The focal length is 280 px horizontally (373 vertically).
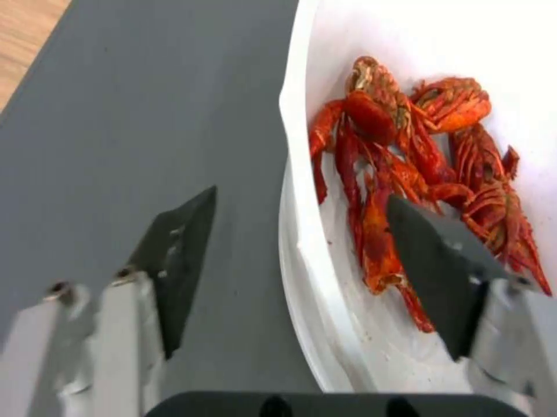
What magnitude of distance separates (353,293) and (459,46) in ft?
0.47

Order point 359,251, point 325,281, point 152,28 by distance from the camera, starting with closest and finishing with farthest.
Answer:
point 325,281, point 359,251, point 152,28

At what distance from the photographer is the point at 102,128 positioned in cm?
17.4

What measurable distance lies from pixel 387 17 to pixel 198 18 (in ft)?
0.46

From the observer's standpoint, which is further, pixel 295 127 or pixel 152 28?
pixel 152 28

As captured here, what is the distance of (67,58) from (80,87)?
0.76 inches

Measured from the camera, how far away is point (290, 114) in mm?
94

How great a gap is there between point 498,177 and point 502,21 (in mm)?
74

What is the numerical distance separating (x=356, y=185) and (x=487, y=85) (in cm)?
11.0

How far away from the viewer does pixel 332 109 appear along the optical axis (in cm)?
18.2

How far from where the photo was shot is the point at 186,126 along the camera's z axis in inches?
7.47

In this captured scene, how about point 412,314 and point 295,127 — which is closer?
point 295,127

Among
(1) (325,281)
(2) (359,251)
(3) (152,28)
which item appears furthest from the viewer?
(3) (152,28)

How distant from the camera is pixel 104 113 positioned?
6.97 inches

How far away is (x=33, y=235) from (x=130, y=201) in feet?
0.16

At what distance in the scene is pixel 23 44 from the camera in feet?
0.58

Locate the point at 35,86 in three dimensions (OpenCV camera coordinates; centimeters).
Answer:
(-14.9, -5.6, 17.0)

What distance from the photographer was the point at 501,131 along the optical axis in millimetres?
198

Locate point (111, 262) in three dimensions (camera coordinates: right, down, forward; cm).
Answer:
(-9.1, 2.2, 15.3)

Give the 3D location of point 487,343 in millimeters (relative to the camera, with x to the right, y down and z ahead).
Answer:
(62, 30, 83)

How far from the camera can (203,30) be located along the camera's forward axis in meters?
0.22

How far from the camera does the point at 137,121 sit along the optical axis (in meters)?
0.18

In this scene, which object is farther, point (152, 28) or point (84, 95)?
point (152, 28)
